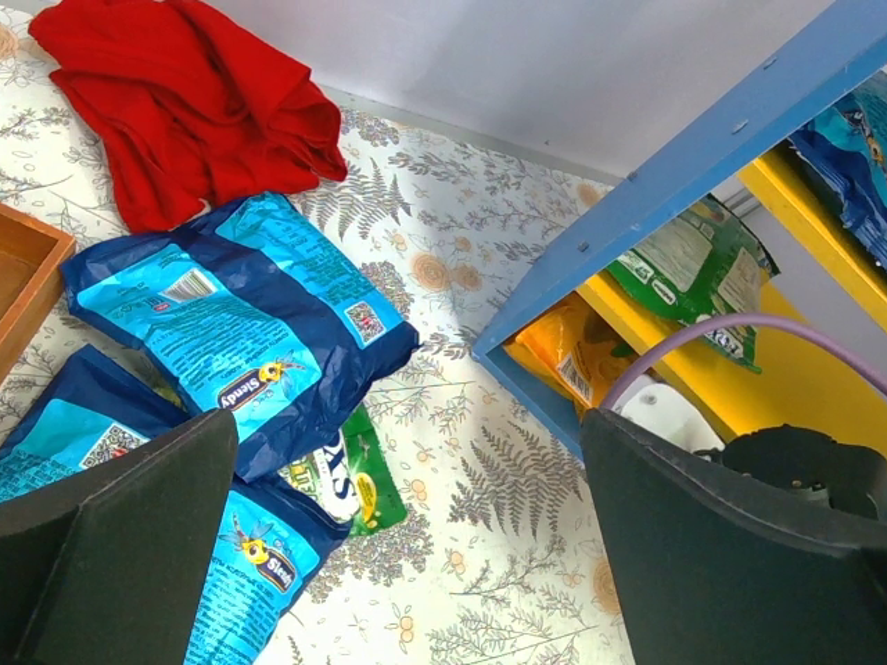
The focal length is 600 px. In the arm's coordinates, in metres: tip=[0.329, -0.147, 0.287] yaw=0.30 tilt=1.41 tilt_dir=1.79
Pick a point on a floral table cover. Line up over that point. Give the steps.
Floral table cover: at (480, 585)
Going straight down, the gripper lands at: (200, 565)
Gap right in the picture ~ 0.203 m
Gap up in the picture ~ 0.002 m
Picture right, in the arm's axes = (cos(yaw), sin(yaw)) = (cos(0.30), sin(0.30)) = (0.955, 0.296)
Picture up, in the arm's axes = (-sin(yaw), cos(yaw)) = (-0.296, 0.955)
Move = gap right * picture right + gap up * picture up = 0.203 * (0.955, 0.296) + 0.002 * (-0.296, 0.955) = (0.193, 0.062) m
New position = tip + move = (0.329, -0.147) + (0.193, 0.062) = (0.522, -0.085) m
Length of the move = sqrt(0.193**2 + 0.062**2) = 0.203 m
Already lined up (within 0.02 m)? 0.203 >= 0.02, so no
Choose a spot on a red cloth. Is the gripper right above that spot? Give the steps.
Red cloth: at (207, 110)
Going straight down, the gripper lands at: (200, 565)
Gap right in the picture ~ -0.061 m
Gap up in the picture ~ 0.313 m
Picture right, in the arm's axes = (cos(yaw), sin(yaw)) = (cos(0.30), sin(0.30)) = (0.955, 0.296)
Picture up, in the arm's axes = (-sin(yaw), cos(yaw)) = (-0.296, 0.955)
Move = gap right * picture right + gap up * picture up = -0.061 * (0.955, 0.296) + 0.313 * (-0.296, 0.955) = (-0.151, 0.281) m
New position = tip + move = (0.329, -0.147) + (-0.151, 0.281) = (0.178, 0.134) m
Length of the move = sqrt((-0.151)**2 + 0.281**2) = 0.319 m
Lined up (within 0.02 m)? 0.319 >= 0.02, so no
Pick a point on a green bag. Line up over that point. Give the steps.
Green bag: at (341, 477)
Going straight down, the gripper lands at: (200, 565)
Gap right in the picture ~ 0.078 m
Gap up in the picture ~ 0.060 m
Picture right, in the arm's axes = (cos(yaw), sin(yaw)) = (cos(0.30), sin(0.30)) = (0.955, 0.296)
Picture up, in the arm's axes = (-sin(yaw), cos(yaw)) = (-0.296, 0.955)
Move = gap right * picture right + gap up * picture up = 0.078 * (0.955, 0.296) + 0.060 * (-0.296, 0.955) = (0.057, 0.080) m
New position = tip + move = (0.329, -0.147) + (0.057, 0.080) = (0.386, -0.067) m
Length of the move = sqrt(0.057**2 + 0.080**2) = 0.098 m
Already lined up (within 0.02 m)? 0.098 >= 0.02, so no
